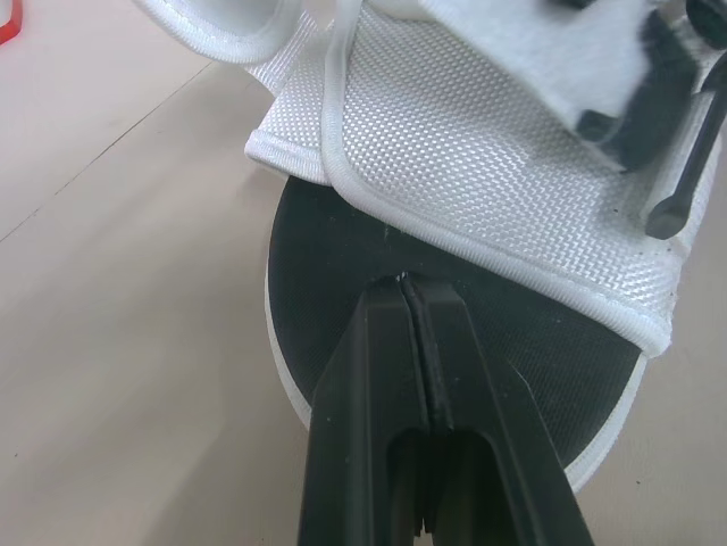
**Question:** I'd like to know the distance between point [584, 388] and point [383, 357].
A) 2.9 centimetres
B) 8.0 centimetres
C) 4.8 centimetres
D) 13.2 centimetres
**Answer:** C) 4.8 centimetres

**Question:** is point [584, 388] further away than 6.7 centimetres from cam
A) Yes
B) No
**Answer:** A) Yes

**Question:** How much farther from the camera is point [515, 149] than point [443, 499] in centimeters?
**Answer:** 3.0 centimetres

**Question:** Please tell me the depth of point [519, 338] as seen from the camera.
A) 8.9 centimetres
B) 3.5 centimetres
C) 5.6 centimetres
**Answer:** A) 8.9 centimetres

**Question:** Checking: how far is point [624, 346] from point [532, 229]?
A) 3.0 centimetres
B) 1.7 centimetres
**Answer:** A) 3.0 centimetres

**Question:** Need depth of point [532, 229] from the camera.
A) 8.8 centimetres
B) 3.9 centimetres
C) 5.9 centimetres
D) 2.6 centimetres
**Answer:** A) 8.8 centimetres

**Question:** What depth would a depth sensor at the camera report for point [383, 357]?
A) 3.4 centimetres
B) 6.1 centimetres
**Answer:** B) 6.1 centimetres

